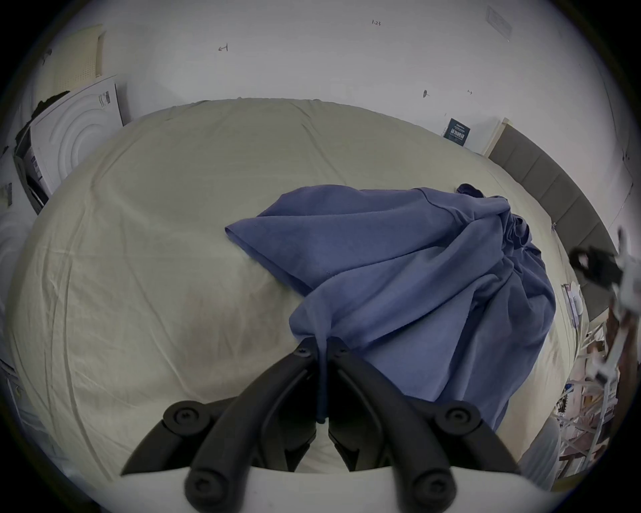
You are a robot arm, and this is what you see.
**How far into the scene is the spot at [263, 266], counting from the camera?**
13.3 centimeters

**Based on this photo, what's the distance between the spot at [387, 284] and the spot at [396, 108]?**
101.2 centimeters

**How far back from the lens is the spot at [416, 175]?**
27.2 centimeters

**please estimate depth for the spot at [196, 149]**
22.5 centimeters

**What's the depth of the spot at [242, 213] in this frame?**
15.9 centimeters

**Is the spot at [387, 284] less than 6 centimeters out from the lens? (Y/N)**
N

